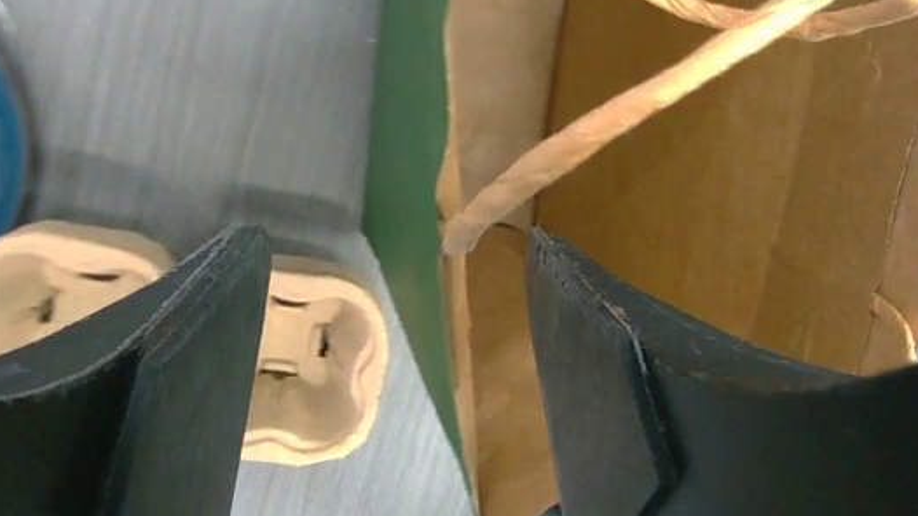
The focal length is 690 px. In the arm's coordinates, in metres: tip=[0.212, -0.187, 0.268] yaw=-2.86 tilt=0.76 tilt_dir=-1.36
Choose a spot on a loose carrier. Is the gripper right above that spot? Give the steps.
Loose carrier: at (313, 373)
Spot straight below the gripper: (369, 136)
Offset right in the image ≈ -0.032 m
Offset up in the image ≈ -0.129 m
Image right, in the arm's axes = (cos(yaw), sin(yaw)) = (cos(-2.86), sin(-2.86)) = (-0.961, -0.278)
Image up, in the arm's axes = (-sin(yaw), cos(yaw)) = (0.278, -0.961)
Move = offset right × image right + offset up × image up = -0.032 × (-0.961, -0.278) + (-0.129) × (0.278, -0.961) = (-0.005, 0.133) m
Goal = tip + move = (0.212, -0.187) + (-0.005, 0.133) = (0.207, -0.054) m
Distance to move = √((-0.005)² + 0.133²) = 0.133 m
Lined up (within 0.02 m)? 0.133 ≥ 0.02, so no
